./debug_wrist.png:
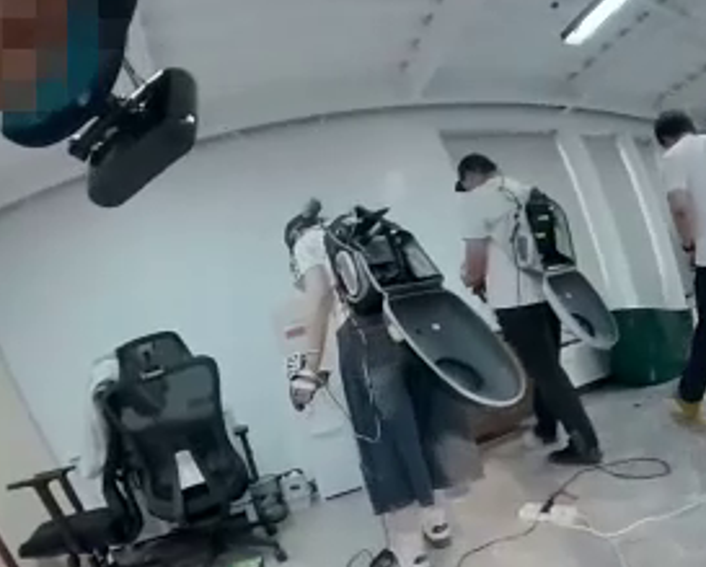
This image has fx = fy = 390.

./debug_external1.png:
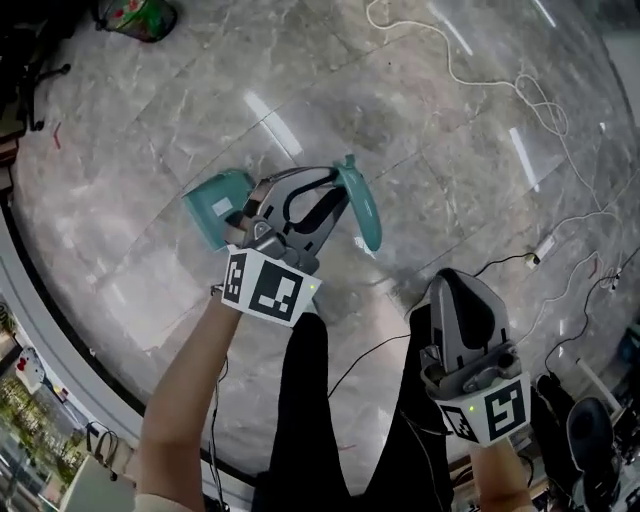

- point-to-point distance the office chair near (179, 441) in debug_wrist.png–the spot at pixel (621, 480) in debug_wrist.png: 216 cm
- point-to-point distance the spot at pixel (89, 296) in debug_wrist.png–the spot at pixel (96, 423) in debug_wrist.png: 136 cm
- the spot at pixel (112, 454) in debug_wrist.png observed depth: 153 cm
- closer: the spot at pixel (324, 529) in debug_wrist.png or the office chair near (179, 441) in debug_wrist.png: the office chair near (179, 441) in debug_wrist.png
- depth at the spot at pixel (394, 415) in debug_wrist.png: 127 cm
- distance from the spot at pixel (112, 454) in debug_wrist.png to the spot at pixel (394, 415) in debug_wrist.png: 140 cm
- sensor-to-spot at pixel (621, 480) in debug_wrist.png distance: 159 cm
